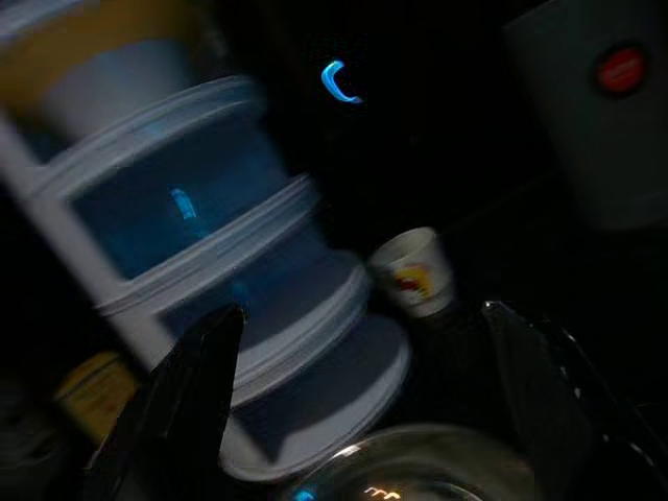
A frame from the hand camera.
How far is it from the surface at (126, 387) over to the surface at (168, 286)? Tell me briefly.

About 0.242 metres, straight-line.

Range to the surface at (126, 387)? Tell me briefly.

Roughly 0.504 metres from the viewpoint.

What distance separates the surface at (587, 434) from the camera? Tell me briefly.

Roughly 0.067 metres from the viewpoint.

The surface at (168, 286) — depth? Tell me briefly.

Maybe 0.342 metres.

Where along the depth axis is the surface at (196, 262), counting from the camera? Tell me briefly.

0.337 metres from the camera.

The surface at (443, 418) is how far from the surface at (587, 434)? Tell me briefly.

Somewhere around 0.319 metres.

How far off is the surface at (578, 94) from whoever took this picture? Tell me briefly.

Around 0.407 metres.

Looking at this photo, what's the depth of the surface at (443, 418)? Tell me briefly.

The depth is 0.359 metres.

